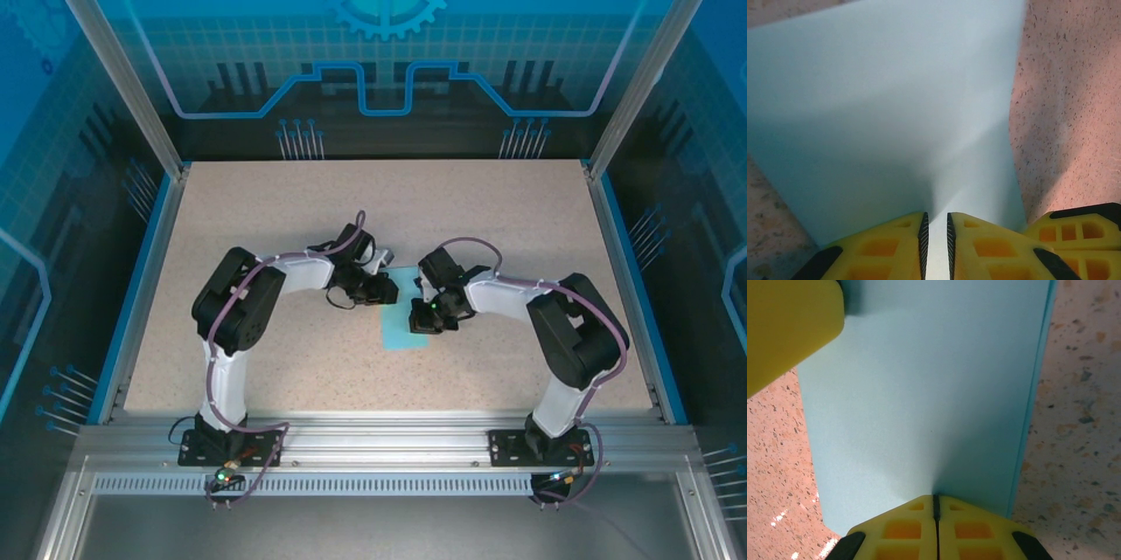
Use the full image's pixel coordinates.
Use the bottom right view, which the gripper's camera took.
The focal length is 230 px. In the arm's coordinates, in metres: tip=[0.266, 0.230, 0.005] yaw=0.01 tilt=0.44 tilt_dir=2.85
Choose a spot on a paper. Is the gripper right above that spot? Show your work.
Paper: pixel (921, 396)
Where the gripper would land: (938, 506)
Offset right in the image ≈ -0.005 m
Offset up in the image ≈ 0.045 m
Image right, in the arm's axes = (cos(yaw), sin(yaw)) = (cos(0.01), sin(0.01)) = (1.000, 0.010)
Image up, in the arm's axes = (-sin(yaw), cos(yaw)) = (-0.010, 1.000)
Move = offset right × image right + offset up × image up = -0.005 × (1.000, 0.010) + 0.045 × (-0.010, 1.000) = (-0.005, 0.045) m
Target = tip + move = (0.266, 0.230) + (-0.005, 0.045) = (0.261, 0.275) m
Length of the move = √((-0.005)² + 0.045²) = 0.045 m
Lined up (within 0.02 m)? 0.045 ≥ 0.02, so no
